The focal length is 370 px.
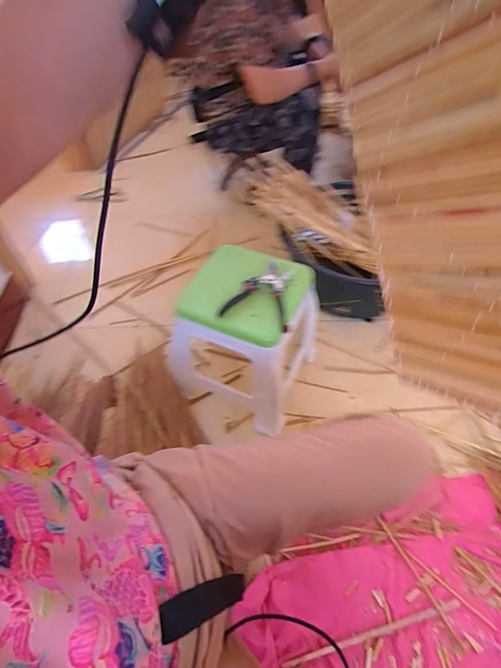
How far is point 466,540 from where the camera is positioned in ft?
2.598

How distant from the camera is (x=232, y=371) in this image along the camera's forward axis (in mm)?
1074

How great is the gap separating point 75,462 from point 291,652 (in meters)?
0.638

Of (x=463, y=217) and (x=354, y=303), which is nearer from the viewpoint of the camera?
(x=463, y=217)

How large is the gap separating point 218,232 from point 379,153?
1.296 meters

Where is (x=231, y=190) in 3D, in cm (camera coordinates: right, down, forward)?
(-8.5, -64.5, 167.4)

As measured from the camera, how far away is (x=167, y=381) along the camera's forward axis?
101.0 centimetres

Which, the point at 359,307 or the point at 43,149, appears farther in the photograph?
the point at 359,307

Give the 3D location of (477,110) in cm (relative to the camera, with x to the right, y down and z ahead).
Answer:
(14.2, -14.0, 23.6)

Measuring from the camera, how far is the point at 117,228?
155.4 centimetres

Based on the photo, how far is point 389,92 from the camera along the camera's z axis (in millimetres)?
281

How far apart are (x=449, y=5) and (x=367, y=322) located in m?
1.021

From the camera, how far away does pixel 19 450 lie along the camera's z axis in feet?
0.824

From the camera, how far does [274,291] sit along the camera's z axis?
2.583ft

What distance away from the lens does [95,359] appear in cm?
109.1

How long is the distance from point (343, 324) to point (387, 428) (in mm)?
763

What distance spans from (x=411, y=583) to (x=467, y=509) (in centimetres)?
21.1

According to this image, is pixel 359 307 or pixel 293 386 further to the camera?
pixel 359 307

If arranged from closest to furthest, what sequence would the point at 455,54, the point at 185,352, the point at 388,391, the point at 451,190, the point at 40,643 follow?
1. the point at 40,643
2. the point at 455,54
3. the point at 451,190
4. the point at 388,391
5. the point at 185,352

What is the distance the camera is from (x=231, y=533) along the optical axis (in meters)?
0.468

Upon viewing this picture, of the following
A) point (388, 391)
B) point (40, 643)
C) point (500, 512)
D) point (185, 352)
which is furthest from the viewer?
point (185, 352)

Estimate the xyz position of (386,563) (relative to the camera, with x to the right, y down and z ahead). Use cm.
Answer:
(27.8, 46.9, 75.6)

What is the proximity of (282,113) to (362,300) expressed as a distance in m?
0.689
